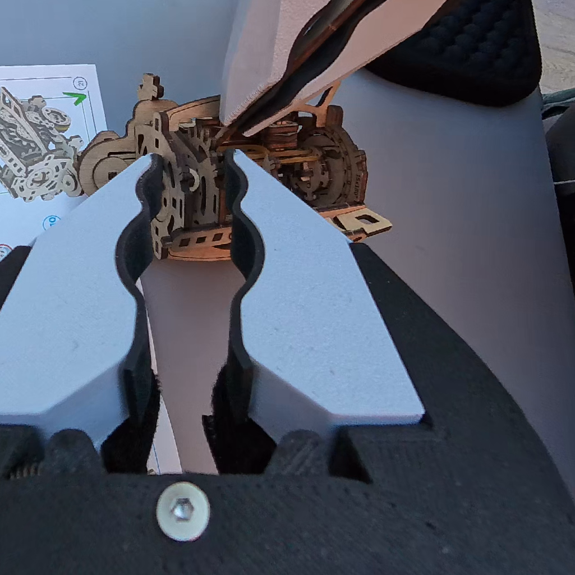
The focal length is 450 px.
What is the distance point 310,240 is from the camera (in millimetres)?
99

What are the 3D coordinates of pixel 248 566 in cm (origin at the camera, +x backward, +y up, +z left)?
(-5.3, -2.7, 0.5)

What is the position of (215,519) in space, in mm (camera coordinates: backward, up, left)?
(-55, -25, 9)

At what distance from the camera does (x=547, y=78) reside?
171.8 centimetres

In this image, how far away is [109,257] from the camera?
87 mm

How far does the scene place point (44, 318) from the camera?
0.243 feet

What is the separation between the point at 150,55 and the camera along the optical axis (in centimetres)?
20.1

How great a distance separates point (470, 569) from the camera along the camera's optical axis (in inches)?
2.24

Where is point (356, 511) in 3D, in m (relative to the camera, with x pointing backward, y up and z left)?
(-0.059, -0.024, -0.007)

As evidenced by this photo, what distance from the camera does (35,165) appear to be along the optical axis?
172mm

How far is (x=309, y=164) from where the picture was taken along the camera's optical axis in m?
0.179

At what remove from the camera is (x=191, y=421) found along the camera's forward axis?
21.0 centimetres
